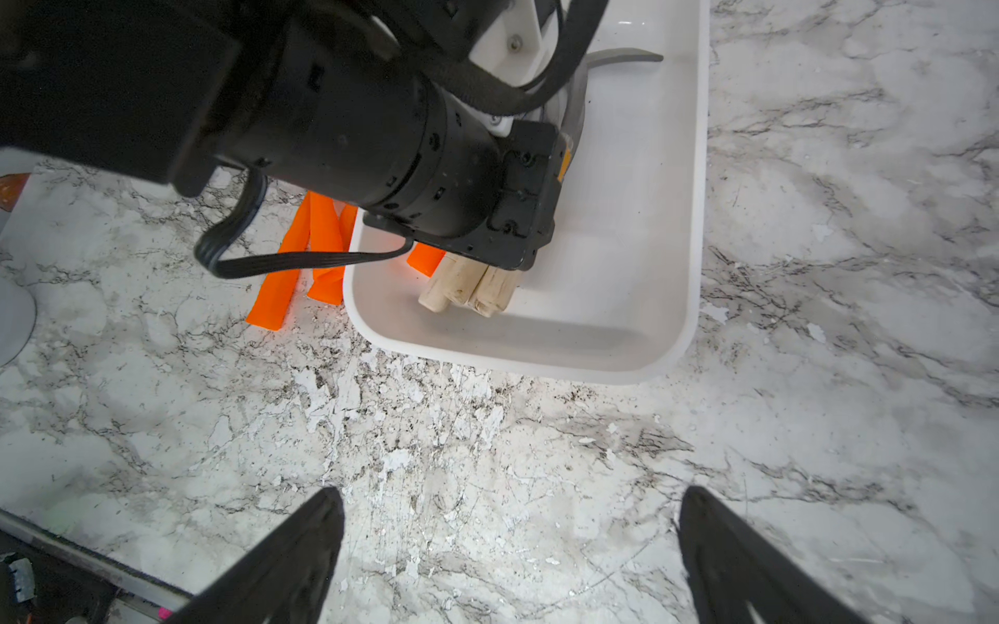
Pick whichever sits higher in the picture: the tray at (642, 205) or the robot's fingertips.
the tray at (642, 205)

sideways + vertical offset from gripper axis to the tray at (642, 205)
12.2 cm right / 2.6 cm up

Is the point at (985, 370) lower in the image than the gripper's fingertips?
no

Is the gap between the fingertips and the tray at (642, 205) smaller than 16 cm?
no

